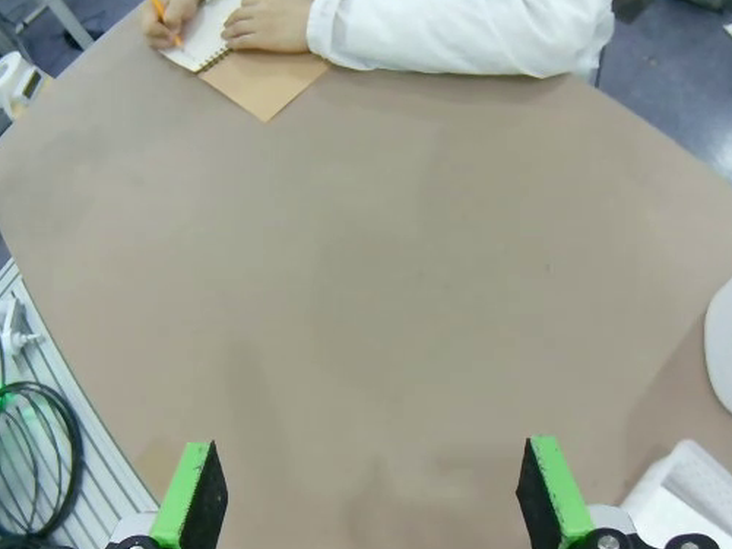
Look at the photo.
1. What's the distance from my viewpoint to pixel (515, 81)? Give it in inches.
20.8 in
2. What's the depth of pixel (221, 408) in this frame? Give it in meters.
0.449 m
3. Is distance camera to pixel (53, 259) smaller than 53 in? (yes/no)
Yes
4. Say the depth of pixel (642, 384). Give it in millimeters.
393 mm
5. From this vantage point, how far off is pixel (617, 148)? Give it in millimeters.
478 mm
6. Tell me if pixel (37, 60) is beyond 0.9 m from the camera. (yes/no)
Yes
